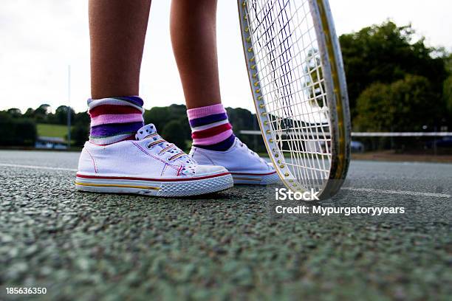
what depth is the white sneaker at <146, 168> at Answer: Around 84.5 cm
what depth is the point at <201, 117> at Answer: Around 103.4 cm
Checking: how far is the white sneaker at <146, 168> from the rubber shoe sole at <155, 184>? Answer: Around 3.3 cm
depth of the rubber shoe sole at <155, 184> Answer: Around 82.5 cm
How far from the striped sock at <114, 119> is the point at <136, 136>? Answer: Around 4.0 cm
